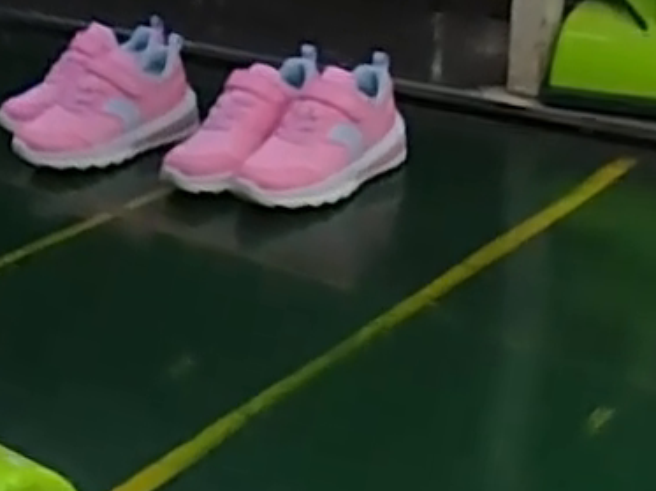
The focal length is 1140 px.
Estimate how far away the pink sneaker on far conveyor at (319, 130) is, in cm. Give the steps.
Opposite edges: (231, 189), (393, 89)
Actual size ≈ 18.0 cm
Size in the image = sqrt((393 - 231)^2 + (189 - 89)^2) = 190 px
Distance from the camera = focal length * actual size / size in the image = 1140 * 18.0 / 190 = 108.0 cm
